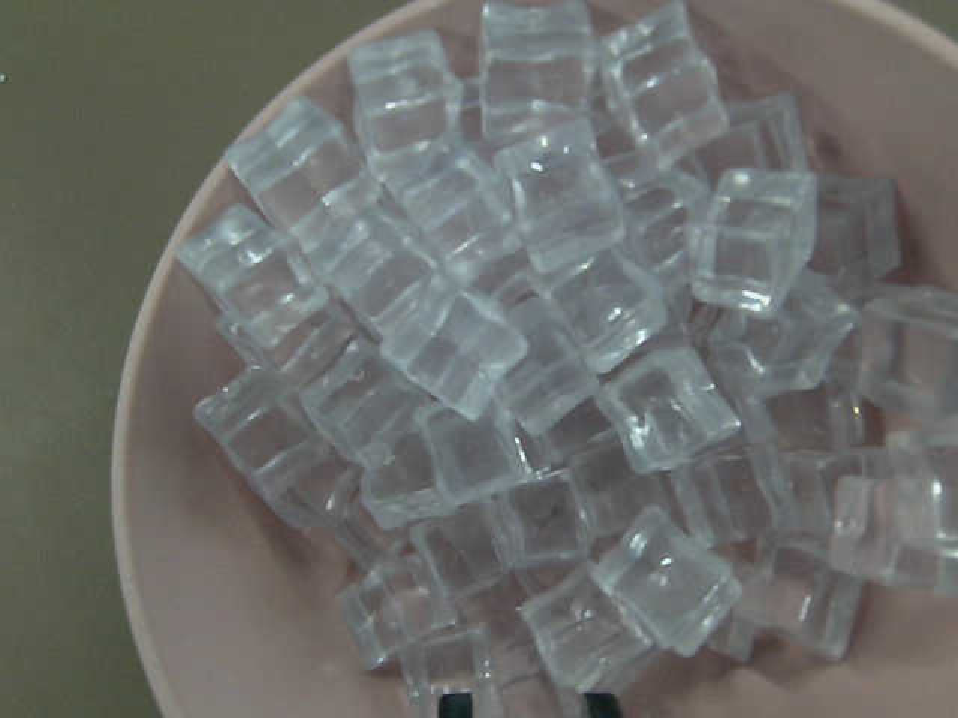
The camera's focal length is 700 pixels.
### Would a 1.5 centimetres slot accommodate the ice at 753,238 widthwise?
nope

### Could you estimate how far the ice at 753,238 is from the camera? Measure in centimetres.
about 15.0 centimetres

